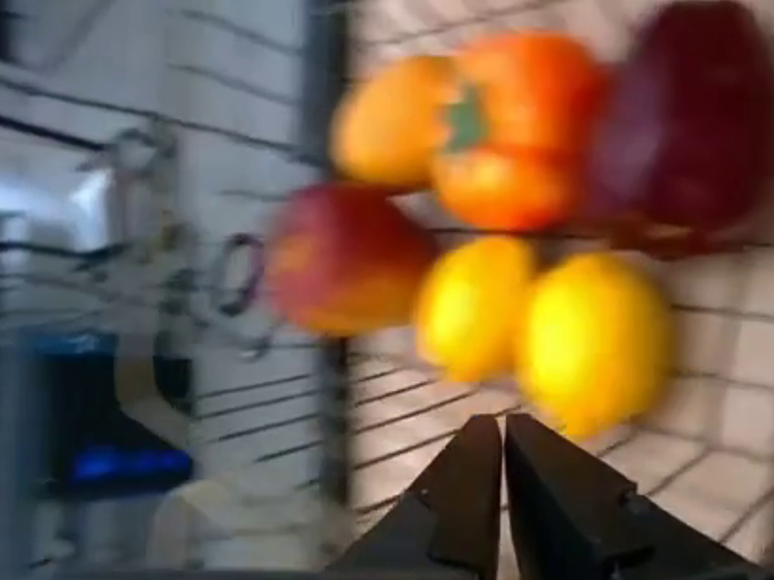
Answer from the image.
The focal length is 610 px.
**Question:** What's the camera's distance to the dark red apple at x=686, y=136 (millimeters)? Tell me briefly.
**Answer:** The dark red apple at x=686, y=136 has a depth from the camera of 185 millimeters.

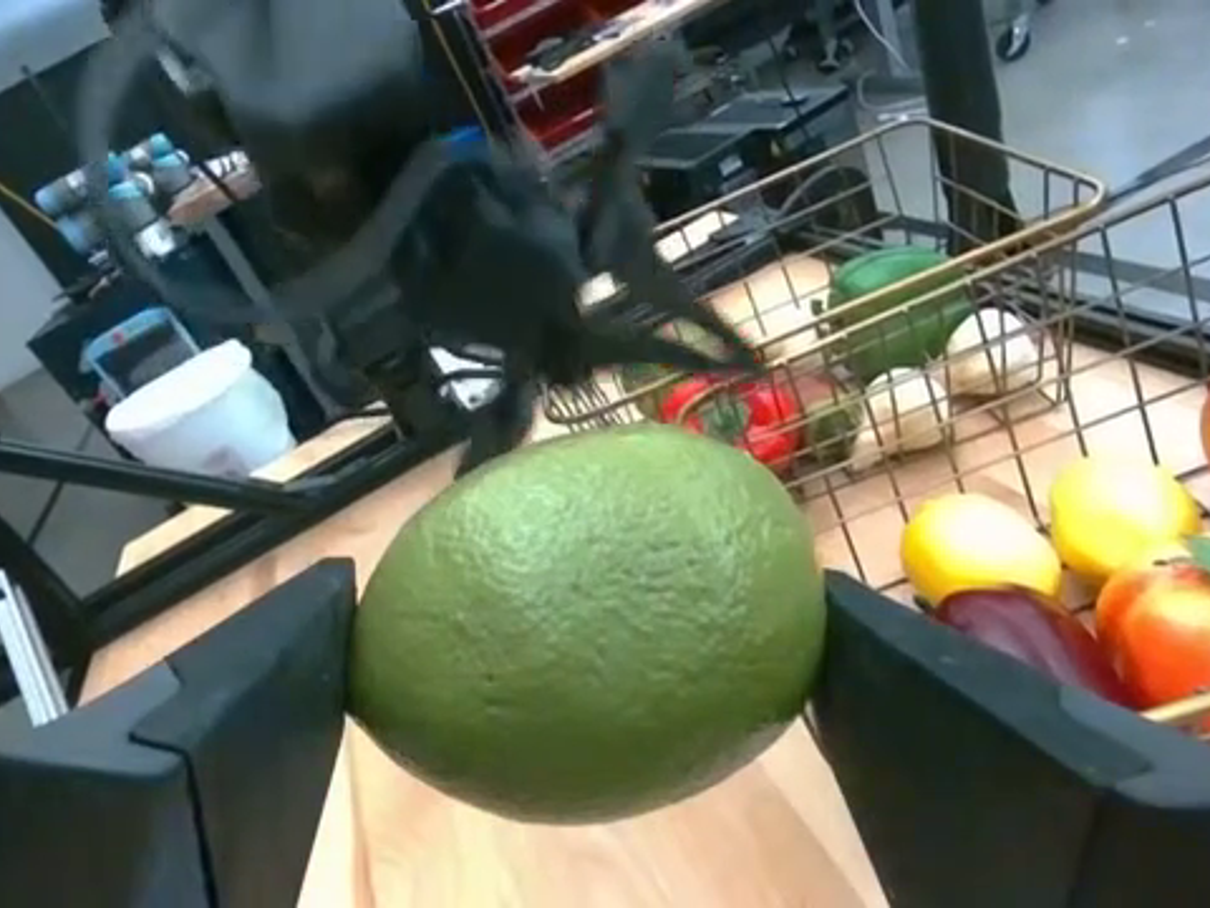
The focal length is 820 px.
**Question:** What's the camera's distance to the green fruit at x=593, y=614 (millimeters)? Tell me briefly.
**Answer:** The green fruit at x=593, y=614 has a depth from the camera of 86 millimeters.

